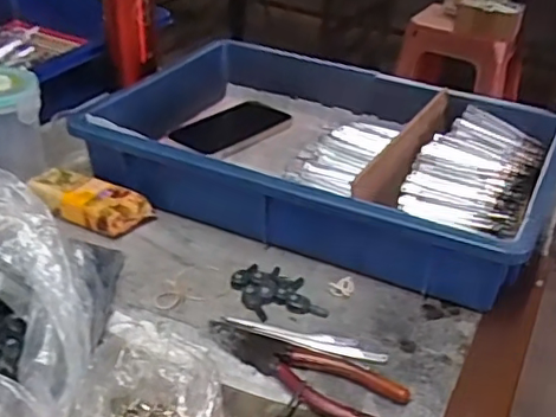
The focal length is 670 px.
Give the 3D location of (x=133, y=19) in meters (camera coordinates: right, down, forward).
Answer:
(-0.157, -0.205, 0.750)

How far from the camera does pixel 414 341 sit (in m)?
0.504

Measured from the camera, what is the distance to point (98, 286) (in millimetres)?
502

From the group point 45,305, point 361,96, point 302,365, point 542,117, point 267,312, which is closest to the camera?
point 45,305

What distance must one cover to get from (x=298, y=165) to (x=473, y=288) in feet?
0.849

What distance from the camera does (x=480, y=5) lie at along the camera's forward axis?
61.14 inches

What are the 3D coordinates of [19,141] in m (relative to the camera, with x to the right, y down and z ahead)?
(-0.243, -0.062, 0.647)

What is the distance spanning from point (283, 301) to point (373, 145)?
22.8 centimetres

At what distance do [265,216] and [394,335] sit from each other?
0.489ft

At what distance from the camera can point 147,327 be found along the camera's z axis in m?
0.506

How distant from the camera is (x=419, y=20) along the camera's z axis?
65.78 inches

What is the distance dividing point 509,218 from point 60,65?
20.12 inches

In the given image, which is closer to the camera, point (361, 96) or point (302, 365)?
point (302, 365)

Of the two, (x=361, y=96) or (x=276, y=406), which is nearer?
(x=276, y=406)

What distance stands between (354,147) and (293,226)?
14.8 cm

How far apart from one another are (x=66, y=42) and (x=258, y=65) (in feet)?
1.092

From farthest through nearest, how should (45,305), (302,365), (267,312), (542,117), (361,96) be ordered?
(361,96), (542,117), (267,312), (302,365), (45,305)

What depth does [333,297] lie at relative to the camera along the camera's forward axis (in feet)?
1.770

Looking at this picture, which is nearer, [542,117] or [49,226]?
[49,226]

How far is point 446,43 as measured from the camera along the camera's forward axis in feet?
5.339

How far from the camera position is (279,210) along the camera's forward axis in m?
0.561

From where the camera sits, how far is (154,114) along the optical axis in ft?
2.478

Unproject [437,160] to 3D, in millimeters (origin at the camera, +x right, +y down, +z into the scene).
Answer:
(149, -44, 626)
